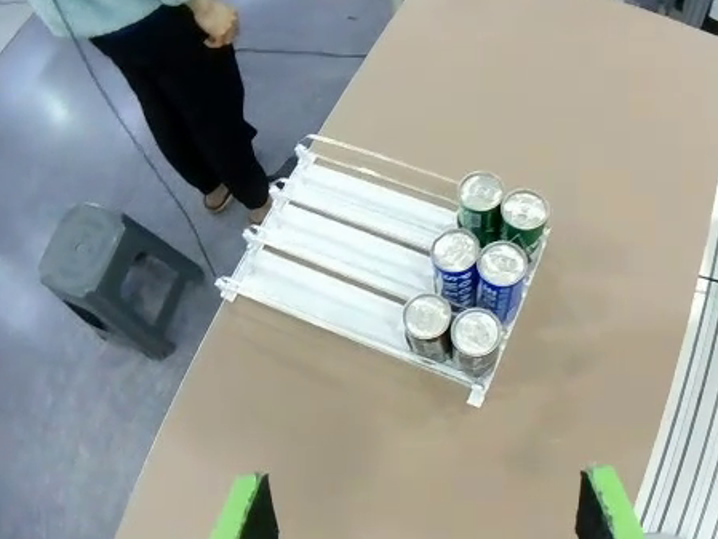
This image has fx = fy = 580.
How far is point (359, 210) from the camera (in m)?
0.786
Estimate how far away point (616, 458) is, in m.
0.658
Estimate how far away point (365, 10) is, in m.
2.173
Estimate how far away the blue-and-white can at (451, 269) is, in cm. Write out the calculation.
True size ≈ 4.6 cm
Endpoints: (434, 269), (477, 269)
Size in the image = 477 - 434 = 43 px
Distance = focal length × true size / size in the image = 580 × 4.6 / 43 = 62.0 cm
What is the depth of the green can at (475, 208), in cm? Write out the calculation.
True size ≈ 4.4 cm
Endpoints: (460, 208), (500, 210)
Size in the image = √((500 - 460)² + (210 - 208)²) = 40 px
Distance = focal length × true size / size in the image = 580 × 4.4 / 40 = 63.8 cm
